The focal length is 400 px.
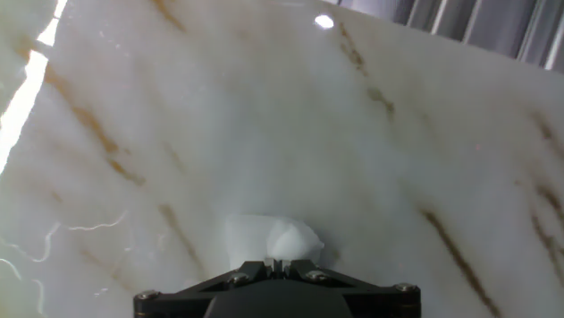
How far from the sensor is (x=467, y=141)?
270mm

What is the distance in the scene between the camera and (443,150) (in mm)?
271

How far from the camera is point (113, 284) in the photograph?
27.8 cm

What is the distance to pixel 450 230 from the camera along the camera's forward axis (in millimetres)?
271

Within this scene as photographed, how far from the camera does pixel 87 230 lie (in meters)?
0.279

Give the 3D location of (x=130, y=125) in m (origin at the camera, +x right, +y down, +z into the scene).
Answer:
(-0.103, -0.023, 0.278)

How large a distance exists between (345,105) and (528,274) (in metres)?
0.166

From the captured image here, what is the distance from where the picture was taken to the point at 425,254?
0.891 feet

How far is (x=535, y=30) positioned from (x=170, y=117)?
0.254 meters

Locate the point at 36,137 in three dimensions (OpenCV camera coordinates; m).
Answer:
(-0.169, -0.015, 0.280)

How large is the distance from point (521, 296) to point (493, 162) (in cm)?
9.1

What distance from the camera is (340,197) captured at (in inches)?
10.76

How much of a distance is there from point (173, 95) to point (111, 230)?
0.102 m

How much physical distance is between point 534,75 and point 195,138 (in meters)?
0.232

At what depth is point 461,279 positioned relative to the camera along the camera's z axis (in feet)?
0.889

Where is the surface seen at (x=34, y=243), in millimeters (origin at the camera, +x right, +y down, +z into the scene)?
(-170, 58, 280)

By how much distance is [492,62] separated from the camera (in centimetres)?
27.0

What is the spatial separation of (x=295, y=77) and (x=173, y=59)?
0.084 m
